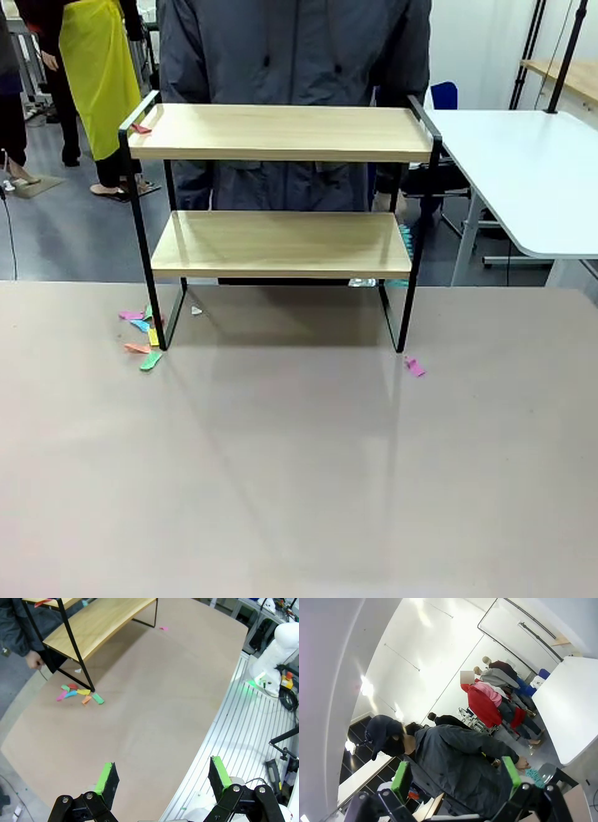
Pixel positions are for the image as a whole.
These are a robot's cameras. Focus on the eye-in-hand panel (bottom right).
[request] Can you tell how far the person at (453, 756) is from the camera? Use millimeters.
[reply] 829 mm
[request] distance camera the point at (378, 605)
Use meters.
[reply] 1.677 m
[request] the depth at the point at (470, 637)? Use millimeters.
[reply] 3842 mm
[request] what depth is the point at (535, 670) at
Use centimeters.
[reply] 323.4 cm
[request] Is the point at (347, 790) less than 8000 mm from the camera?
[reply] yes
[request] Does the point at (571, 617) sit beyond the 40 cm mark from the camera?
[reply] yes
